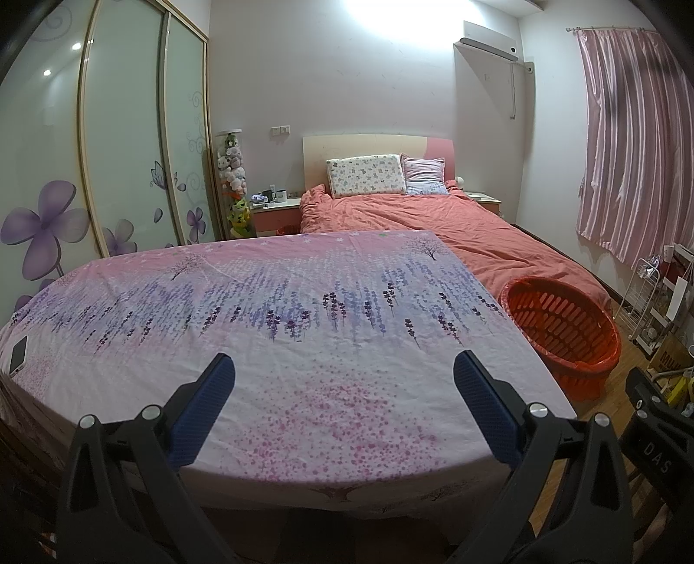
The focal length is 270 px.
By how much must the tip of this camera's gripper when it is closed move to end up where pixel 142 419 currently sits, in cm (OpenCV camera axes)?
(-6.9, 1.1, -6.9)

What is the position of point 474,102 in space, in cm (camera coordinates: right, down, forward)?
(136.1, -191.9, 208.0)

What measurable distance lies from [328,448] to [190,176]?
2151 mm

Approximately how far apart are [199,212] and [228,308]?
6.325 ft

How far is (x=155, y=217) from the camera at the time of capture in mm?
1282

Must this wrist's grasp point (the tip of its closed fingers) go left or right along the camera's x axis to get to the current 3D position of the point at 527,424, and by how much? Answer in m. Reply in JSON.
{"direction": "right", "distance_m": 0.057}

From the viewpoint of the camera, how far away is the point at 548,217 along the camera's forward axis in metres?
2.25

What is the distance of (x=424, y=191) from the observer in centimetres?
217.9

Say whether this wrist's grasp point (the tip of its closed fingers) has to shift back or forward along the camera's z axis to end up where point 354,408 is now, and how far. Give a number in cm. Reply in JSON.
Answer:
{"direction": "forward", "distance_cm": 12.1}

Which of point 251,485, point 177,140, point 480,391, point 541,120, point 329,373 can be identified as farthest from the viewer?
point 541,120

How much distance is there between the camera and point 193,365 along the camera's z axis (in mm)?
285

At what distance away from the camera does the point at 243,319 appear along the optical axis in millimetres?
378

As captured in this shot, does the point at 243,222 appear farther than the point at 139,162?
Yes

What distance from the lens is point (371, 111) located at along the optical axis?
2091 millimetres

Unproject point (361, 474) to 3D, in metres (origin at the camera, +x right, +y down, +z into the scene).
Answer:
(0.013, 0.163, 0.185)

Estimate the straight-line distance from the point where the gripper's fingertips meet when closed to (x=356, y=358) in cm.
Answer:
19.3

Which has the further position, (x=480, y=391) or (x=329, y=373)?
(x=329, y=373)

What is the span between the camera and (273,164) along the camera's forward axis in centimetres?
222.0

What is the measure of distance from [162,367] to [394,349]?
0.31 metres

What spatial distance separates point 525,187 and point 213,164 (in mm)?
3414

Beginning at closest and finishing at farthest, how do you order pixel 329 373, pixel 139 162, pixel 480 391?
pixel 480 391
pixel 329 373
pixel 139 162

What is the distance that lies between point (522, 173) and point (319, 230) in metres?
2.71

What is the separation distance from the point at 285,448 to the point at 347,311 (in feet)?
0.74

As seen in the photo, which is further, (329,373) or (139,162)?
(139,162)

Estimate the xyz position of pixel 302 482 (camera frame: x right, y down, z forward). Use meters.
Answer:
(-0.037, 0.169, 0.179)

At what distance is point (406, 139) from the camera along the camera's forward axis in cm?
219.5

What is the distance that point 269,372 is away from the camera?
0.965ft
